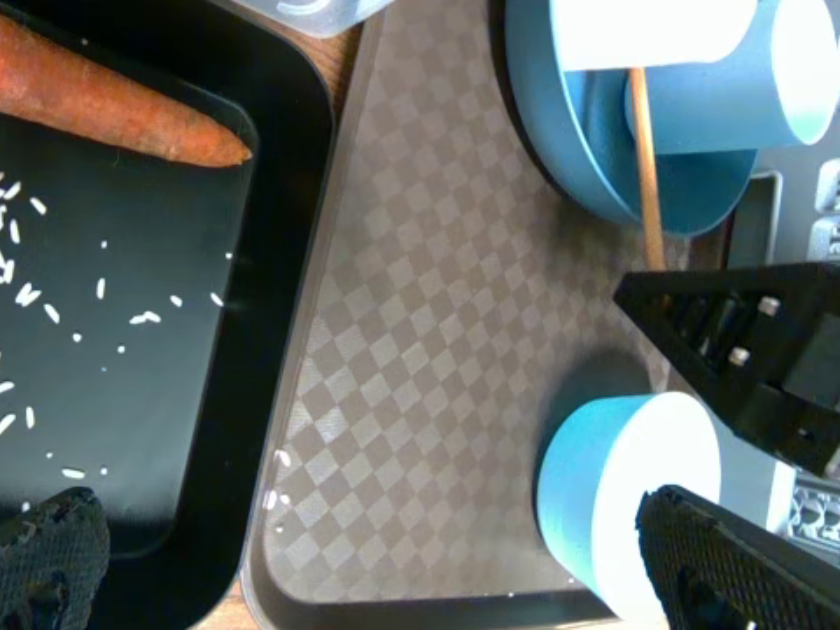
the black tray at 184,46 left or right of hand ... left
in-hand camera vertical offset from the gripper's centerline to the black tray at 184,46 ... up: 7.0 centimetres
L/R of the light blue cup at 636,445 w.r.t. gripper ... right
forward gap from the fingertips along the gripper's pointing direction to the light blue cup at 636,445 ... 15.0 centimetres
